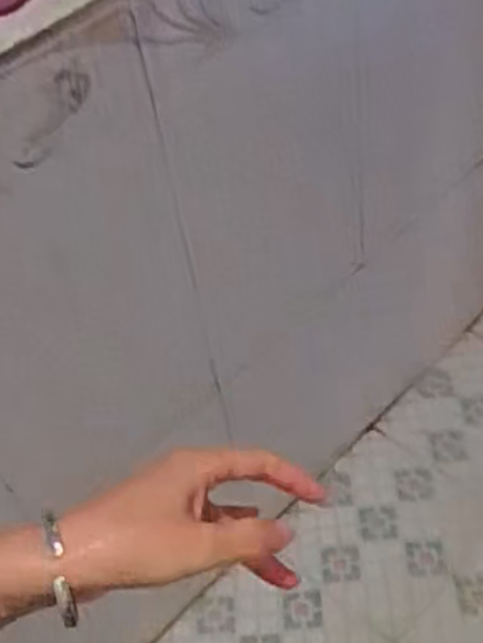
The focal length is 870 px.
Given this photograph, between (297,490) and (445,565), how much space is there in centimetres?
96.8

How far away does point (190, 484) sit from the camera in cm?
40.6

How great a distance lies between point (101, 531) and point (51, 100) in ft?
1.565

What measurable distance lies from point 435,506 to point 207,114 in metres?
0.786

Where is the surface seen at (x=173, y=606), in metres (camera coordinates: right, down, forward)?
(-0.104, 0.435, 1.315)

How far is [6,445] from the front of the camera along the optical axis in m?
0.916

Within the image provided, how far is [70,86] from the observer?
75.6cm

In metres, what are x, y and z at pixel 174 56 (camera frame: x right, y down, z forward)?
(-0.063, -0.249, 0.843)

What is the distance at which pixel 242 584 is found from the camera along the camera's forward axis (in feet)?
4.318

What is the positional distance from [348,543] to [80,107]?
2.845 ft

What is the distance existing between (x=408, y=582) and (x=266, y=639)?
236mm

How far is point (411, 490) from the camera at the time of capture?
4.703 ft

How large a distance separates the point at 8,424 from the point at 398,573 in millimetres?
709

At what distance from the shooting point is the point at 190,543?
0.401 metres

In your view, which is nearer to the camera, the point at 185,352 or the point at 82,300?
the point at 82,300

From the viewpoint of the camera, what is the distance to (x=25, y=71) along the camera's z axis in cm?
73.1

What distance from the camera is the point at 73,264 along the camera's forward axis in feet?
2.843

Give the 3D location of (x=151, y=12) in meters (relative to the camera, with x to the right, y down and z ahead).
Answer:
(-0.080, -0.274, 0.798)

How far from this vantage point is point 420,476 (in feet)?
4.782
